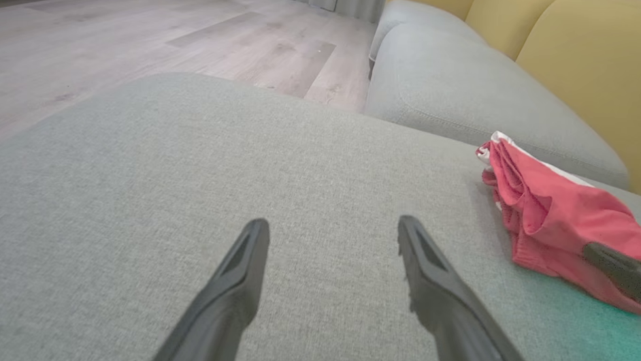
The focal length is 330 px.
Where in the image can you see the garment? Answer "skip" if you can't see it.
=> <561, 218>
